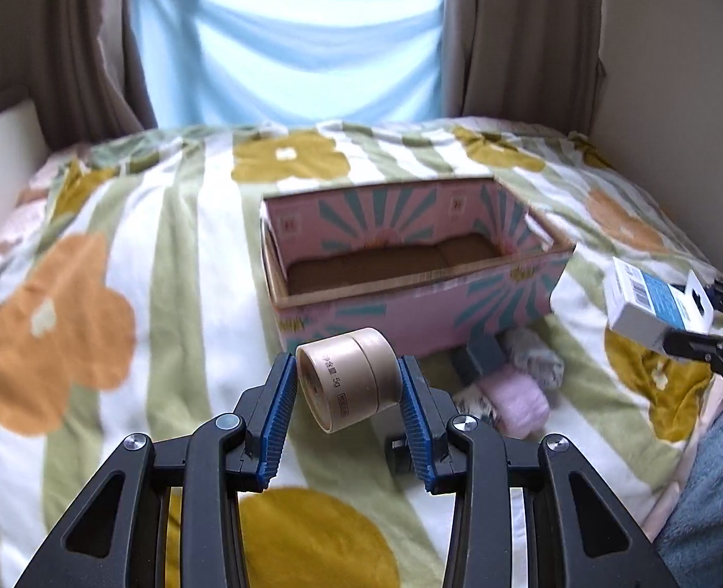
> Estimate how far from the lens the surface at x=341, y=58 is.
The surface at x=341, y=58 sits about 882 mm away.
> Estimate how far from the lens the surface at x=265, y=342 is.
The surface at x=265, y=342 sits about 317 mm away.
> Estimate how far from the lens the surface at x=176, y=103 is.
The surface at x=176, y=103 sits about 802 mm away.
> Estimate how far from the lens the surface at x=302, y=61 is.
The surface at x=302, y=61 sits about 857 mm away.
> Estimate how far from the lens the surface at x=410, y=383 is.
The surface at x=410, y=383 sits about 102 mm away.
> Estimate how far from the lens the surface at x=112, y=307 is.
The surface at x=112, y=307 sits about 290 mm away.
